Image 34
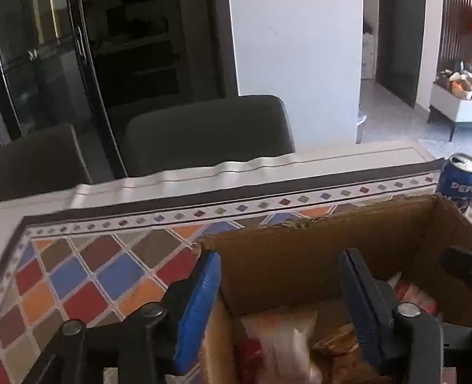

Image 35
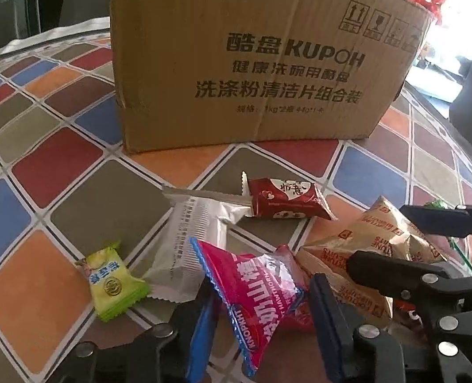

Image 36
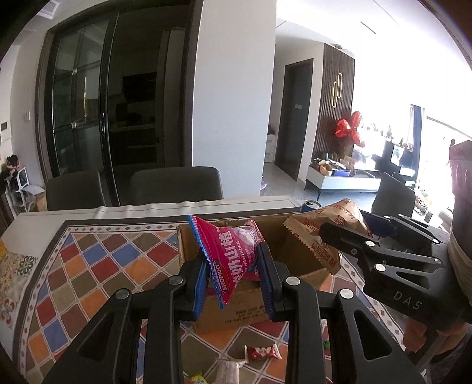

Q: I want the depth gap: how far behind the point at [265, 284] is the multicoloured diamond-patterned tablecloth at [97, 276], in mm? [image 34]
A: 130 mm
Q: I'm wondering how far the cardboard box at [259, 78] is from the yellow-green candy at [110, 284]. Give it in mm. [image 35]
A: 151 mm
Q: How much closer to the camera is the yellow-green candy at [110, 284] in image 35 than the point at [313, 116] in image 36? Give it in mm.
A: 2153 mm
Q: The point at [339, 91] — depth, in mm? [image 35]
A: 192 mm
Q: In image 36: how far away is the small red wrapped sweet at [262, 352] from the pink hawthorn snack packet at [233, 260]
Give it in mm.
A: 250 mm
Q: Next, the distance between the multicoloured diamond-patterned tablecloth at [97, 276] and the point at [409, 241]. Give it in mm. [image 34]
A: 435 mm
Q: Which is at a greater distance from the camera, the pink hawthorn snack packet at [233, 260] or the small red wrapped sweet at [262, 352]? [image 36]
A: The small red wrapped sweet
